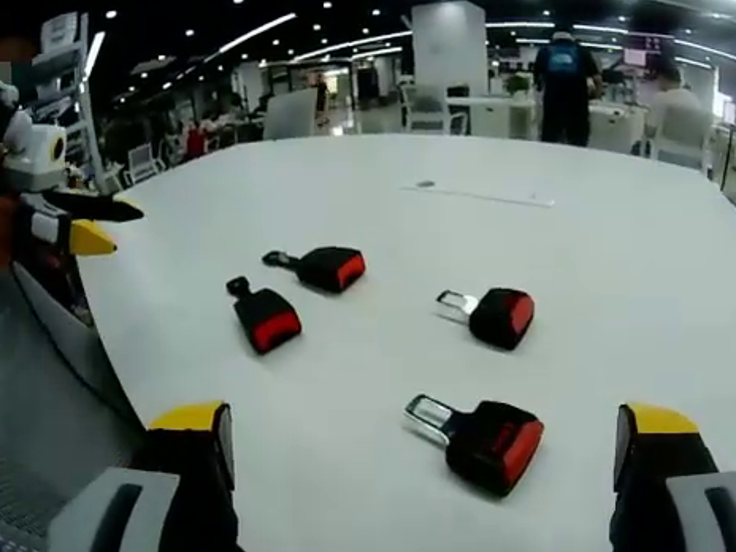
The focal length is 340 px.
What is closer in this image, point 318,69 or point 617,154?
point 617,154

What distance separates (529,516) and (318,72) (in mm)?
6978

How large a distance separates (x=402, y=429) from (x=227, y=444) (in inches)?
6.18

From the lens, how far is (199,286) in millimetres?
414

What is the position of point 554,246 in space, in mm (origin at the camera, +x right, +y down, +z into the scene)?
(231, -36, 372)

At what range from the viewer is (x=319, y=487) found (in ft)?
0.577

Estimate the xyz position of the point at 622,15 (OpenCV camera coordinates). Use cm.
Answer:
(387.1, -418.1, 289.5)

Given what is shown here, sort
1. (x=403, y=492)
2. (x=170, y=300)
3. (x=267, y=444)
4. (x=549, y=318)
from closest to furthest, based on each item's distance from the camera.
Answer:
(x=403, y=492), (x=267, y=444), (x=549, y=318), (x=170, y=300)

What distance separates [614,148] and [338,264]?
3.253 m

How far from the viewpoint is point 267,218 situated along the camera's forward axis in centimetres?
59.2

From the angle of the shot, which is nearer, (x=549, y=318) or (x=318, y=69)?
(x=549, y=318)

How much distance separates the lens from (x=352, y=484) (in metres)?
0.176

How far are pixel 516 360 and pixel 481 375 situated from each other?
0.032m

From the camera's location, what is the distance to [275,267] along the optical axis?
1.394 feet

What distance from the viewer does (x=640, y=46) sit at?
1953 mm

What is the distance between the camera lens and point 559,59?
6.488 ft

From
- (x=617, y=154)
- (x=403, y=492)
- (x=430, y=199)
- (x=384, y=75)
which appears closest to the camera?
(x=403, y=492)

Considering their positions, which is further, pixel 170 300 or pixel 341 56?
pixel 341 56

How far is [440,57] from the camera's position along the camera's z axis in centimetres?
453.7

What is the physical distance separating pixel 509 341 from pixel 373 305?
0.136 meters

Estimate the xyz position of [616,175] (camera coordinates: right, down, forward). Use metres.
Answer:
(0.568, -0.233, 0.597)

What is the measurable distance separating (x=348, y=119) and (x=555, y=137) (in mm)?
3811

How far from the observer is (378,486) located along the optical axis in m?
0.172
